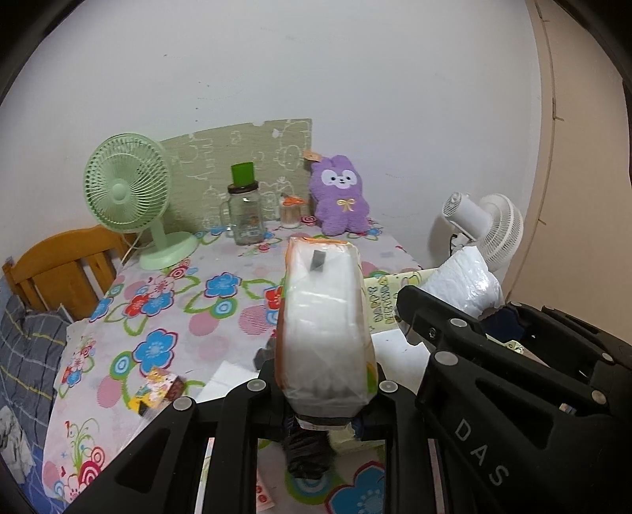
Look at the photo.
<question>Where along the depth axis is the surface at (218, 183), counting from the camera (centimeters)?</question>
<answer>58.7</answer>
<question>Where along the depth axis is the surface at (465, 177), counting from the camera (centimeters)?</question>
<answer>73.0</answer>
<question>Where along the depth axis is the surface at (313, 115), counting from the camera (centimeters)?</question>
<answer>54.0</answer>
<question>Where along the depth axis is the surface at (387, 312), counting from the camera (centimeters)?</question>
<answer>29.3</answer>
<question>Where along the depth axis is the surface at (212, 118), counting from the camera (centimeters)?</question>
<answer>48.3</answer>
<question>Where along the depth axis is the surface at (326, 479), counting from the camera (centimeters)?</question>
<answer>17.3</answer>
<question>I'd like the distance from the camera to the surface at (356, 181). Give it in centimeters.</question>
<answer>58.1</answer>
